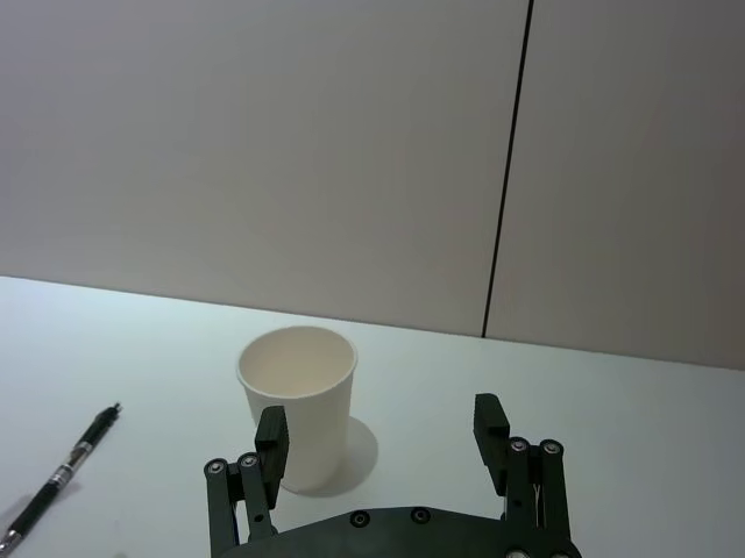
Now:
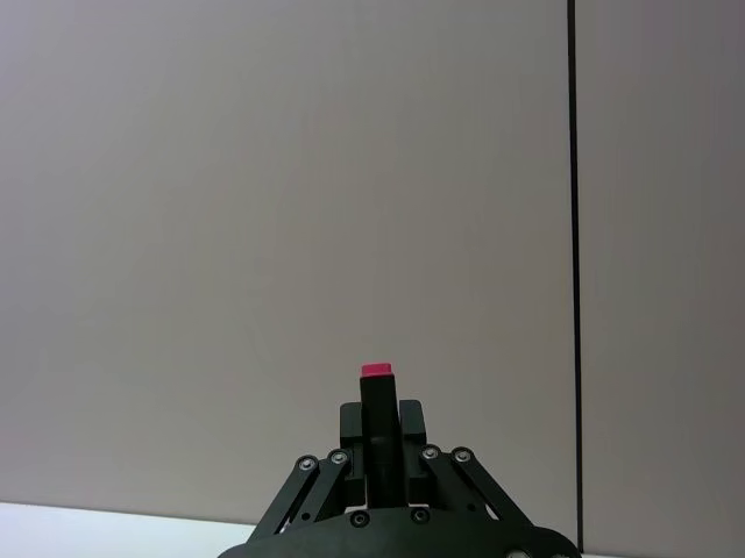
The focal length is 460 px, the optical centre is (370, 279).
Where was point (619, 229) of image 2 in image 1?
[562, 106]
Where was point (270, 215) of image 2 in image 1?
[314, 67]
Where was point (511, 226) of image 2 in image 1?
[490, 95]
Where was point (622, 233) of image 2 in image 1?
[563, 109]
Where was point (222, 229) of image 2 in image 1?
[275, 74]
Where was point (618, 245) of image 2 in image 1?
[560, 118]
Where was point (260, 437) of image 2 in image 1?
[278, 250]
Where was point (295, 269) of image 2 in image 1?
[327, 113]
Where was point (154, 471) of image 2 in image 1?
[187, 275]
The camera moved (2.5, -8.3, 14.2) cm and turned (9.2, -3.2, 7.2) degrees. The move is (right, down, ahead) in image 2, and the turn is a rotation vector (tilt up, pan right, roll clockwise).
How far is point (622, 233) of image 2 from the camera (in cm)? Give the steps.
In image 1: (563, 109)
Lens distortion: small
Corrected for the turn = (563, 109) rotated by (-9.2, 3.2, -7.2) degrees = (566, 162)
Shift in y = 162 - 233 = -71 px
Pixels from centre = 162 - 279 = -117 px
Depth = (focal length * move down - pixels from centre * move ahead) / shift = (460 * (-8.3) - (-117) * 14.2) / (-71) = (-3818 - (-1661.4)) / (-71) = -2156.6 / (-71) = 30.4 cm
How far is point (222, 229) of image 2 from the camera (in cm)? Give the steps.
In image 1: (275, 74)
Lens distortion: small
Corrected for the turn = (275, 74) rotated by (-9.2, 3.2, -7.2) degrees = (287, 170)
Shift in x = 287 - 222 = 65 px
Pixels from centre = 287 - 370 = -83 px
Depth = (focal length * move right - pixels from centre * move ahead) / shift = (460 * 2.5 - (-83) * 14.2) / 65 = (1150 - (-1178.6)) / 65 = 2328.6 / 65 = 35.8 cm
